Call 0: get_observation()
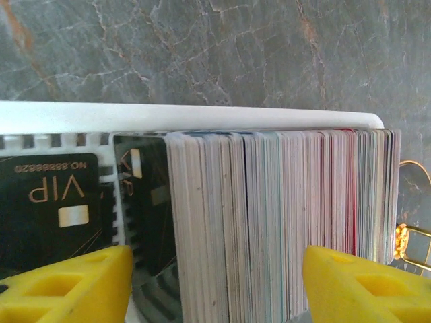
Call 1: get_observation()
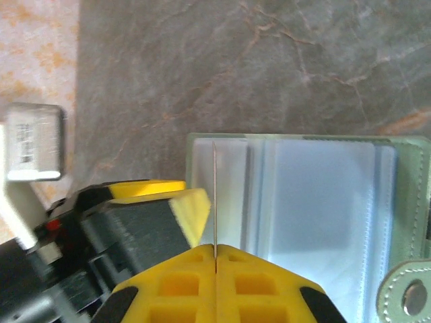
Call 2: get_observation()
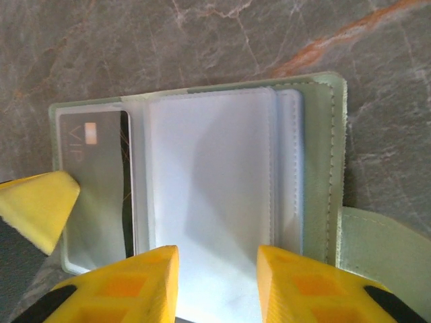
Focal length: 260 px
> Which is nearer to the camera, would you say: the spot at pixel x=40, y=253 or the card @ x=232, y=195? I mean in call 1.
The nearer to the camera, of the spot at pixel x=40, y=253 and the card @ x=232, y=195, is the spot at pixel x=40, y=253.
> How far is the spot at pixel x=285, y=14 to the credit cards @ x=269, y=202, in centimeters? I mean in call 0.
Measured in 3D, the distance from the spot at pixel x=285, y=14 to the credit cards @ x=269, y=202 is 13.3 centimetres.
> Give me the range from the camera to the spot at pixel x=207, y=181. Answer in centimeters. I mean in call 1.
The estimated depth of the spot at pixel x=207, y=181 from the camera is 19.5 centimetres.
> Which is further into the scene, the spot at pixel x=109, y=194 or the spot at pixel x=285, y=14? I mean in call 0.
Depth comparison of the spot at pixel x=109, y=194 and the spot at pixel x=285, y=14: the farther is the spot at pixel x=285, y=14.
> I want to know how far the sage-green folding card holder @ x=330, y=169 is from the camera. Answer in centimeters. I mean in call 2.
From where the picture was taken, the sage-green folding card holder @ x=330, y=169 is about 8.4 centimetres away.
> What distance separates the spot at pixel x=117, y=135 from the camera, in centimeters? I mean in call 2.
The spot at pixel x=117, y=135 is at a depth of 12.1 centimetres.
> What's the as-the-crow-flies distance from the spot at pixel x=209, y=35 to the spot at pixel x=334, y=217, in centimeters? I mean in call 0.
The straight-line distance between the spot at pixel x=209, y=35 and the spot at pixel x=334, y=217 is 11.5 centimetres.
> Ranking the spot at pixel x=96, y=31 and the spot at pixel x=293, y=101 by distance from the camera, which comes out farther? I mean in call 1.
As for the spot at pixel x=96, y=31 and the spot at pixel x=293, y=101, the farther away is the spot at pixel x=96, y=31.
